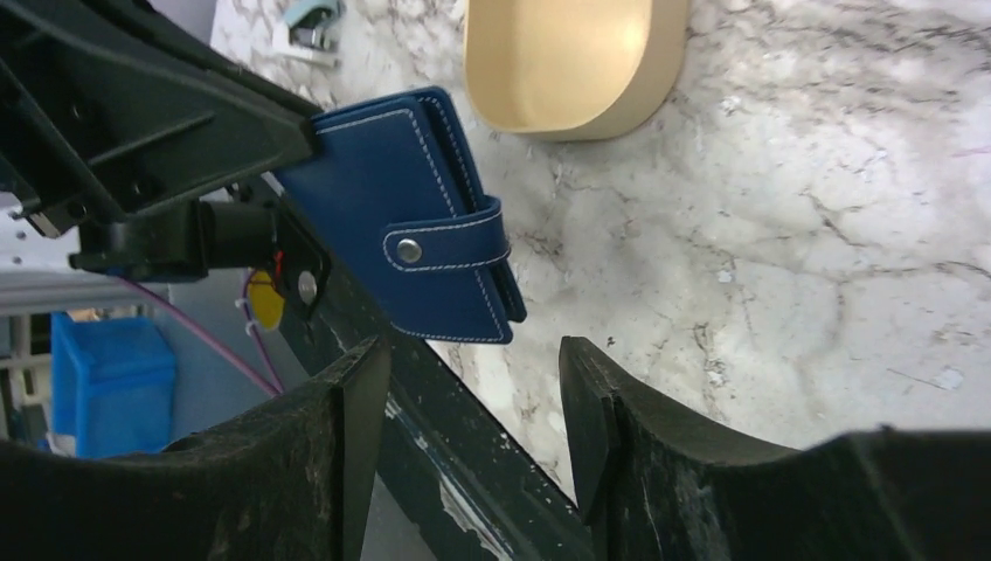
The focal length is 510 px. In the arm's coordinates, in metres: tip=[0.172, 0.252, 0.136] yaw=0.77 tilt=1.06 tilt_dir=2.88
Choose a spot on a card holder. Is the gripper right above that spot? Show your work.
Card holder: at (397, 207)
Going straight down, the gripper lands at: (657, 314)
Offset right in the picture: about -0.047 m
Offset up in the picture: about 0.045 m
Picture right, in the arm's axes = (cos(yaw), sin(yaw)) = (cos(0.77), sin(0.77)) = (0.718, 0.696)
Picture up, in the arm's axes = (-sin(yaw), cos(yaw)) = (-0.696, 0.718)
Move = offset right * picture right + offset up * picture up = -0.047 * (0.718, 0.696) + 0.045 * (-0.696, 0.718) = (-0.065, 0.000) m
Goal = tip + move = (0.172, 0.252) + (-0.065, 0.000) = (0.107, 0.252) m
Length of the move = sqrt((-0.065)^2 + 0.000^2) = 0.065 m
Lined up (within 0.02 m)? 0.065 >= 0.02, so no
